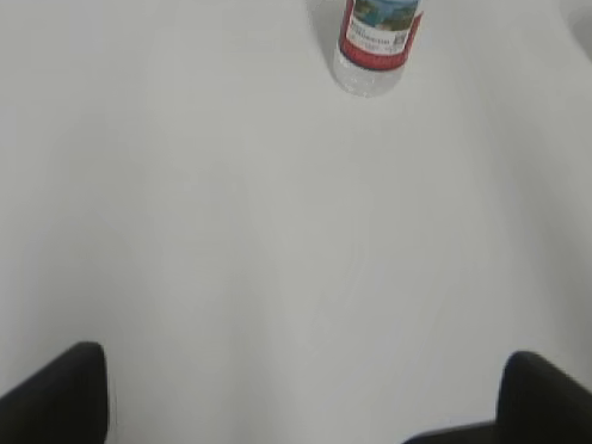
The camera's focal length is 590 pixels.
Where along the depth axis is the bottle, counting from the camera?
around 44.5 cm

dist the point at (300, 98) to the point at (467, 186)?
around 16.0 cm

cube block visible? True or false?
false

